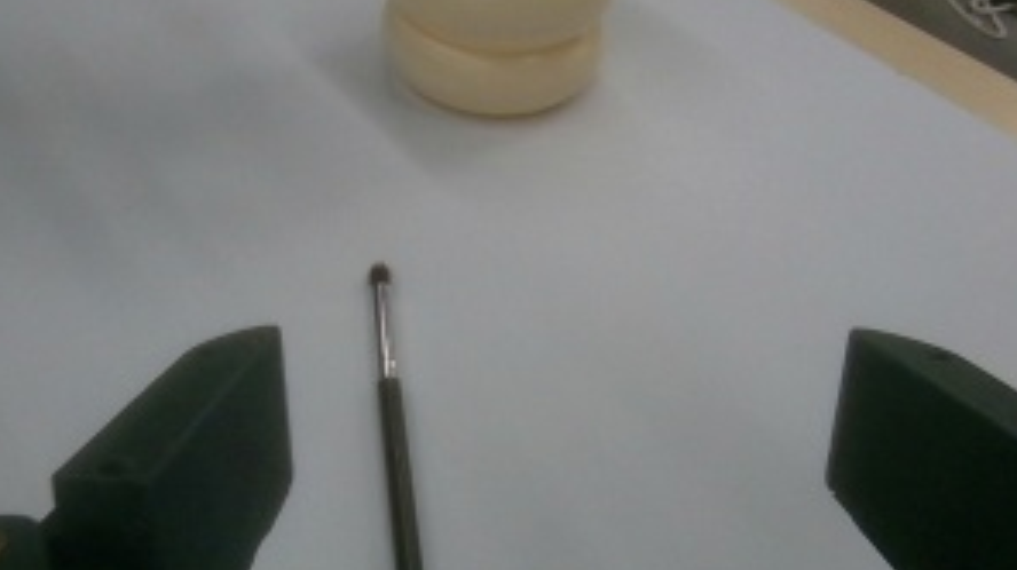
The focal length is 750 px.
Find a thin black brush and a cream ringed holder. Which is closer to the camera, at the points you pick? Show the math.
Thin black brush: at (393, 472), depth ≈ 21.9 cm
Cream ringed holder: at (499, 12), depth ≈ 28.8 cm
Comparison: 21.9 < 28.8
Closer to the camera: thin black brush
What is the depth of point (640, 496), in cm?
22.5
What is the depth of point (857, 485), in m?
0.092
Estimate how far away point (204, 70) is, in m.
0.339
